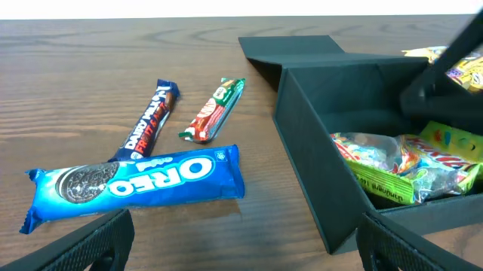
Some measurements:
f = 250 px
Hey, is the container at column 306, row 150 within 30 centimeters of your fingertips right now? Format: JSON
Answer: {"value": true}
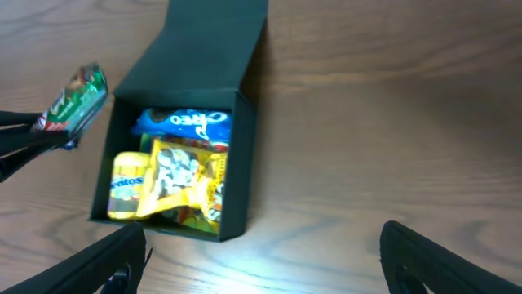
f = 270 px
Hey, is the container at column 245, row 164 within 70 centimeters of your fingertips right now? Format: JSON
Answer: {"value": true}
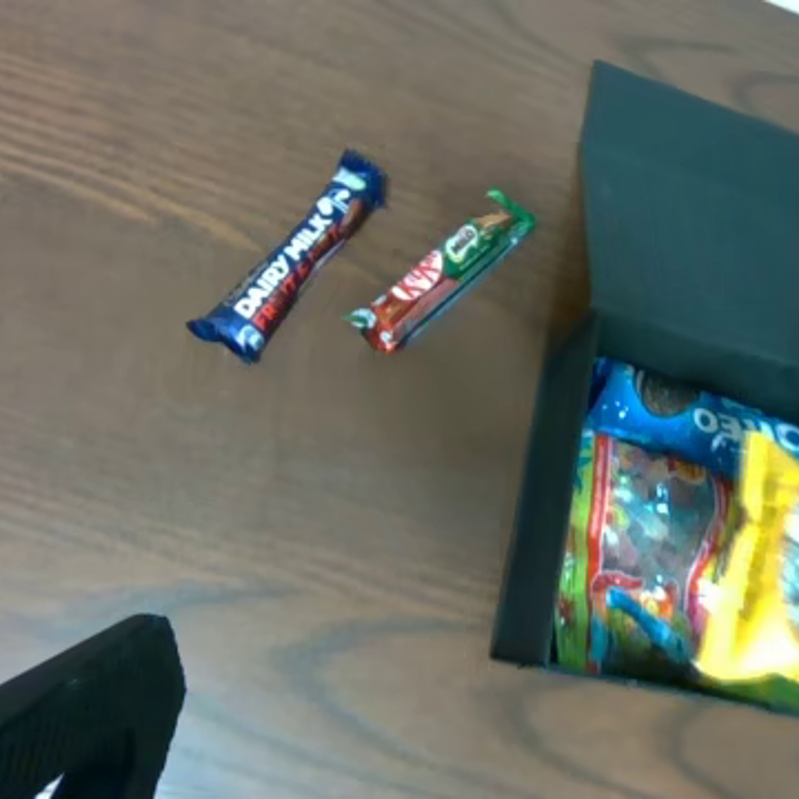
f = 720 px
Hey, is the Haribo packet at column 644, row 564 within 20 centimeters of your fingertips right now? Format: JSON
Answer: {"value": false}
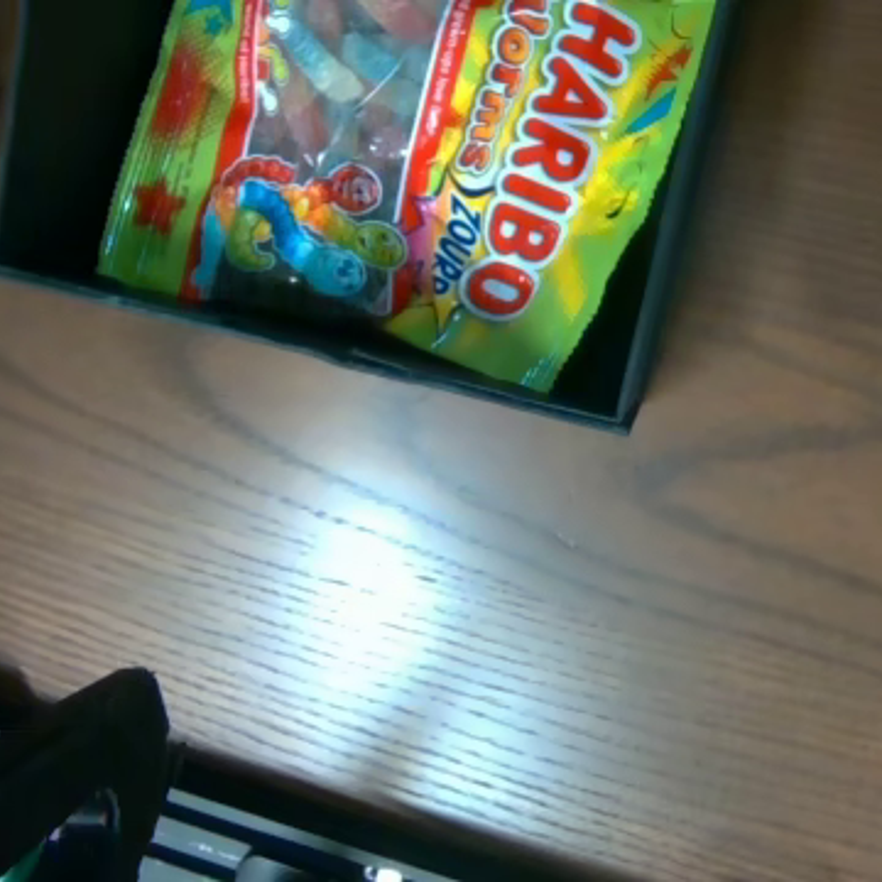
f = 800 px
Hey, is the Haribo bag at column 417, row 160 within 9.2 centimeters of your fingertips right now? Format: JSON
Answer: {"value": false}
